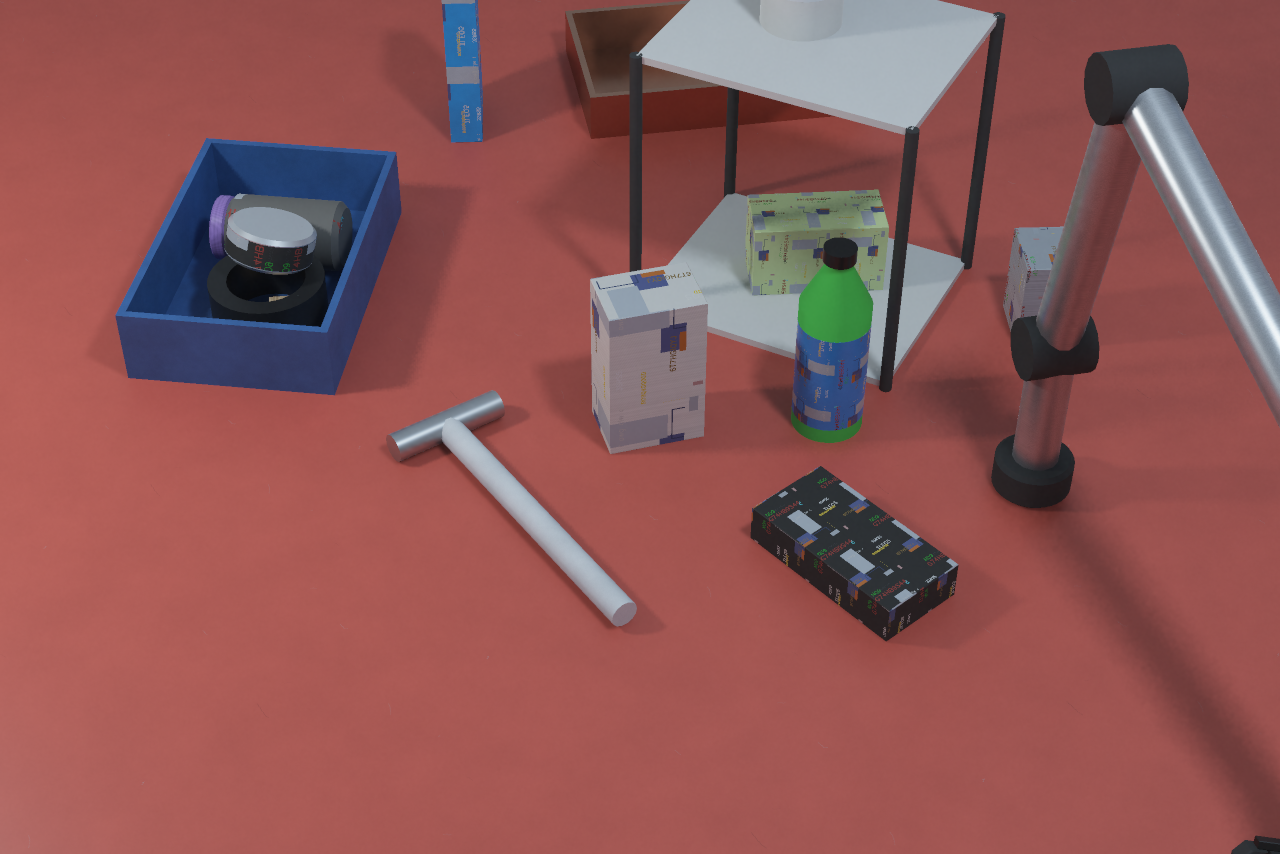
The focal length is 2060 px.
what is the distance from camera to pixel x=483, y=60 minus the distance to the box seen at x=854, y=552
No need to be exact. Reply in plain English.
In this image, pixel x=483, y=60 is behind the box seen at x=854, y=552 by roughly 0.7 meters.

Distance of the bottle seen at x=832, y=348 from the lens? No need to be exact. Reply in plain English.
The photo places the bottle seen at x=832, y=348 at a depth of 1.8 meters.

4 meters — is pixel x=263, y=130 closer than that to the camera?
yes

